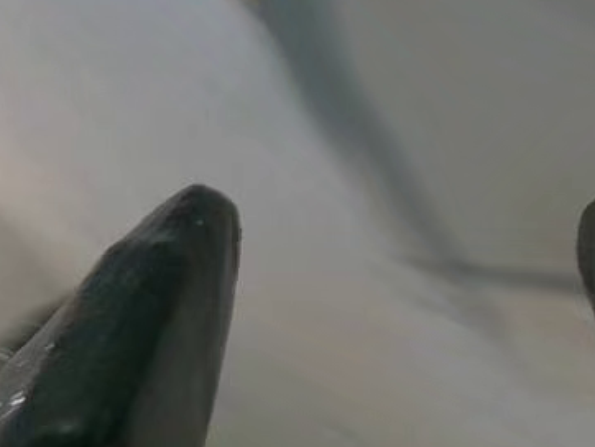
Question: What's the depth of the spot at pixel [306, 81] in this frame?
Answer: 0.185m.

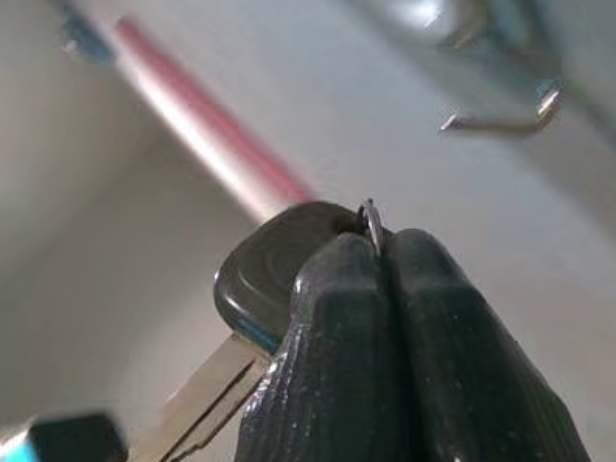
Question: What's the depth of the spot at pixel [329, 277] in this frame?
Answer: 0.076m.

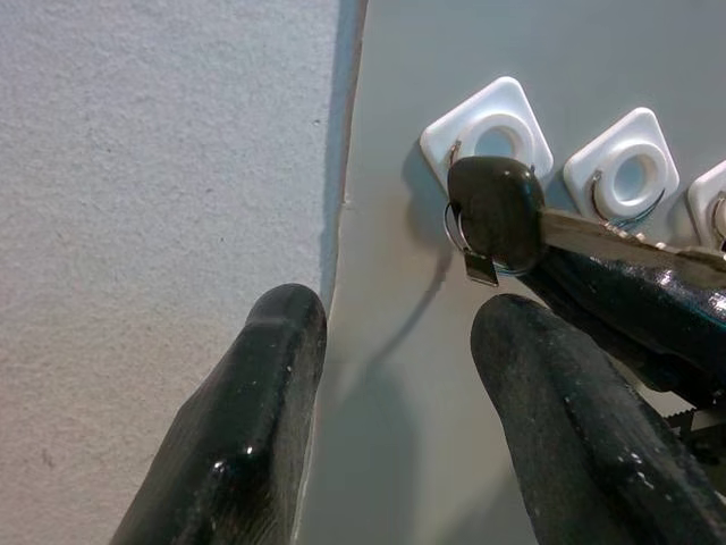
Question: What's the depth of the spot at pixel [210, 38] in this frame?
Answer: 0.149m.

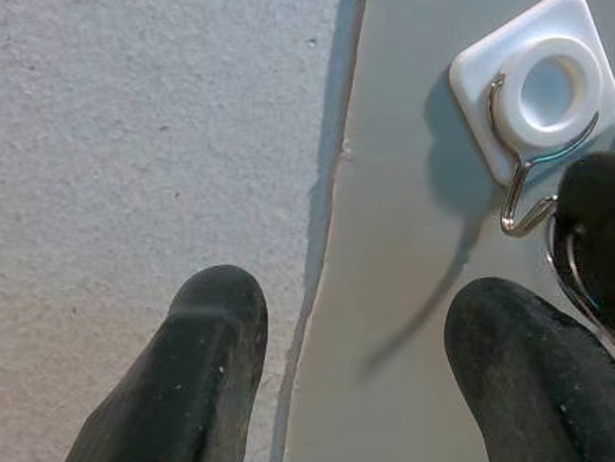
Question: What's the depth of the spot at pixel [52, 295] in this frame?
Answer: 0.157m.

